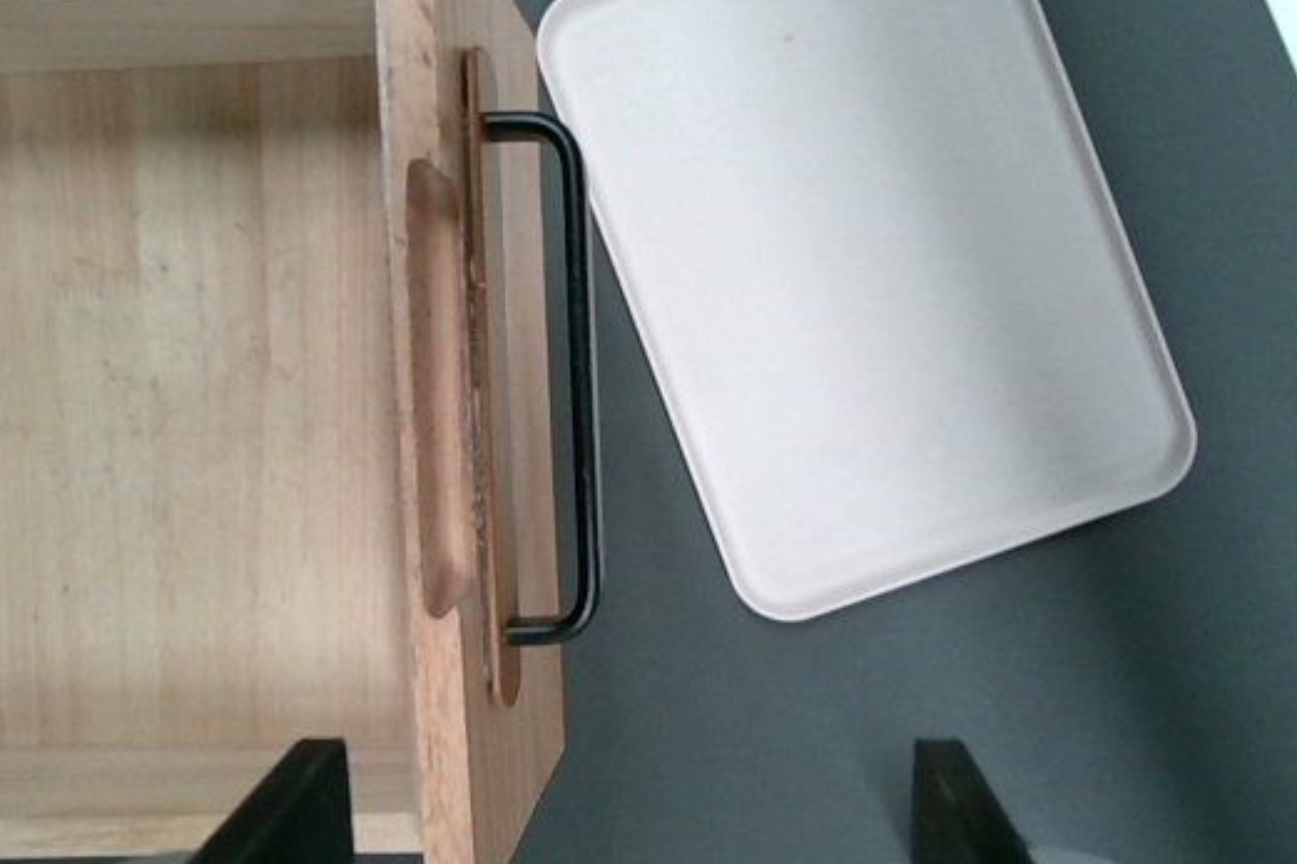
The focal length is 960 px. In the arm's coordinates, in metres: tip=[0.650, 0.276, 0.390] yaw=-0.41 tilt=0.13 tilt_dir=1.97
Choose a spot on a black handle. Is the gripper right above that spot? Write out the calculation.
Black handle: at (506, 125)
Going straight down, the gripper lands at: (733, 489)
Gap right in the image ≈ -0.055 m
Gap up in the image ≈ 0.140 m
Image right, in the arm's axes = (cos(yaw), sin(yaw)) = (cos(-0.41), sin(-0.41)) = (0.917, -0.399)
Image up, in the arm's axes = (-sin(yaw), cos(yaw)) = (0.399, 0.917)
Move = gap right × image right + gap up × image up = -0.055 × (0.917, -0.399) + 0.140 × (0.399, 0.917) = (0.005, 0.150) m
New position = tip + move = (0.650, 0.276) + (0.005, 0.150) = (0.655, 0.426) m
Length of the move = √(0.005² + 0.150²) = 0.150 m
Lined up (within 0.02 m)? 0.150 ≥ 0.02, so no
